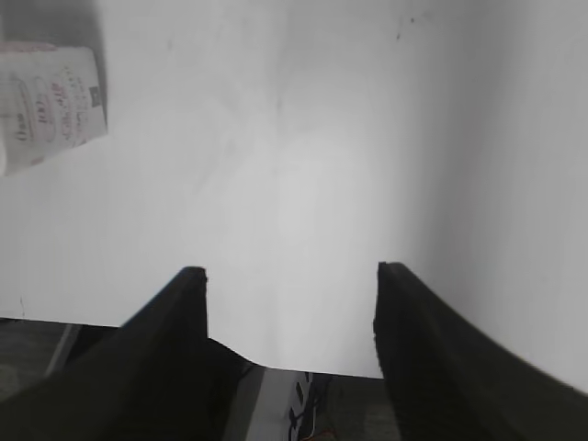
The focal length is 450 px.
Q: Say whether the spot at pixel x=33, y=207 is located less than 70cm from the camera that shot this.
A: yes
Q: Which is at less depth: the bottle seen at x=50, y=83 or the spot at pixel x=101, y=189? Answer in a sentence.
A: Depth-wise, of the bottle seen at x=50, y=83 and the spot at pixel x=101, y=189, the nearer is the bottle seen at x=50, y=83.
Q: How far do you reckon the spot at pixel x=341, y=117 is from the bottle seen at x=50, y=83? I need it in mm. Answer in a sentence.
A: The real-world distance between the spot at pixel x=341, y=117 and the bottle seen at x=50, y=83 is approximately 148mm.
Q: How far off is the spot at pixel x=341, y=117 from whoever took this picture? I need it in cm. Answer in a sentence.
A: From the viewpoint of this photo, the spot at pixel x=341, y=117 is 25.8cm away.
